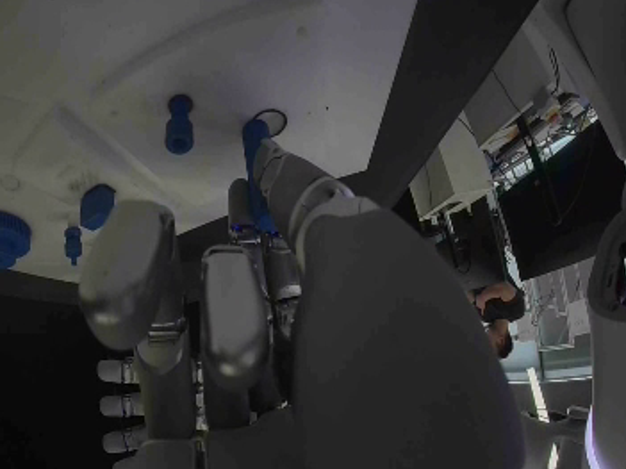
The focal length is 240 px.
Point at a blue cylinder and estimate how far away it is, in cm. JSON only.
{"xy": [179, 129], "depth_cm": 8.8}
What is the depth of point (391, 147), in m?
0.221
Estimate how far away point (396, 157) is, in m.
0.244
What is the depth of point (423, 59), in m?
0.127
